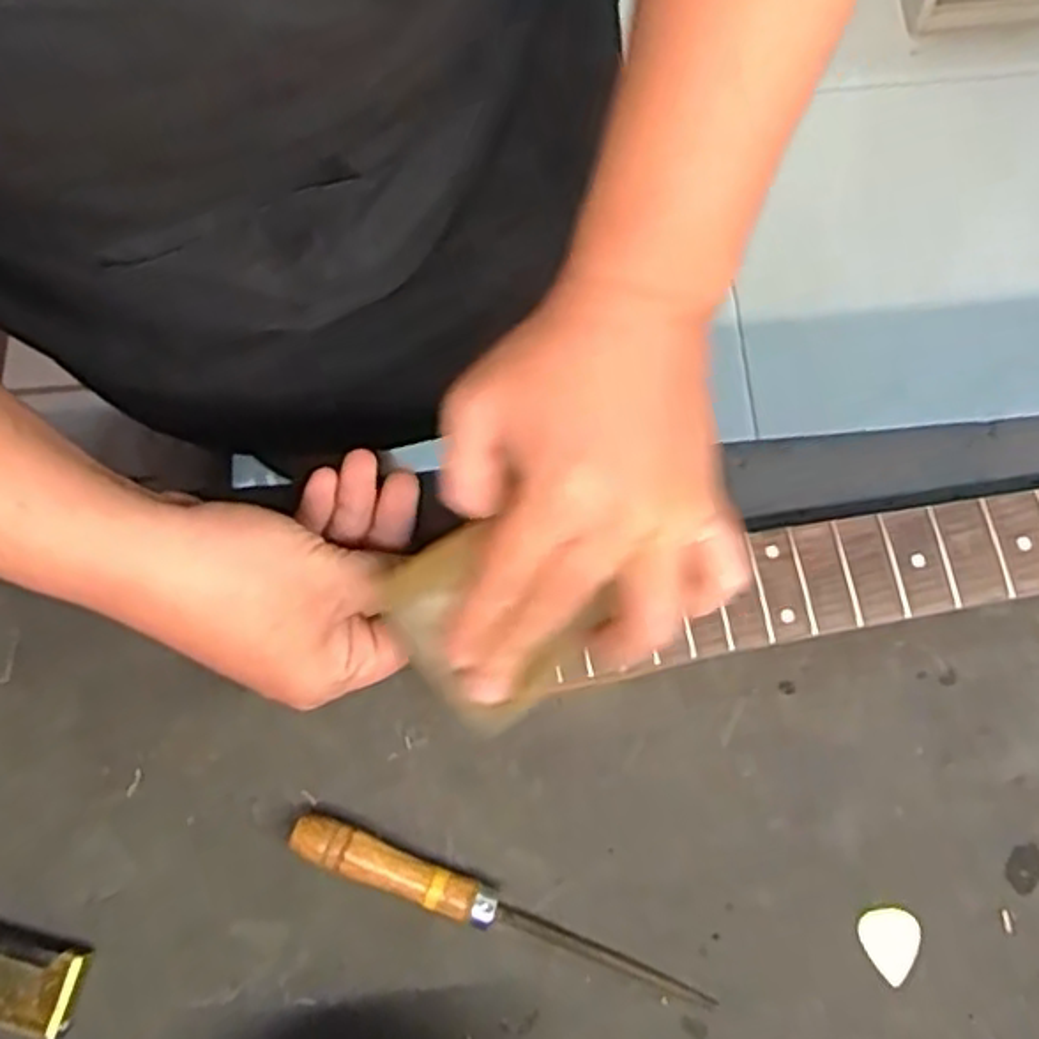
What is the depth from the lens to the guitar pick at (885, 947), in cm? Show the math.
Opposite edges: (894, 906), (894, 989)
Actual size across the line of sight: about 3.5 cm
Size in pixels = 989 - 906 = 83 px
Focal length: about 980 px
Distance = focal length * actual size / size in pixels = 980 * 3.5 / 83 = 41.3 cm
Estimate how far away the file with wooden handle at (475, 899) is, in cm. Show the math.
Opposite edges: (291, 826), (714, 1008)
Actual size across the line of sight: about 19.4 cm
Size in pixels = sqrt((714 - 291)^2 + (1008 - 826)^2) = 460 px
Distance = focal length * actual size / size in pixels = 980 * 19.4 / 460 = 41.3 cm
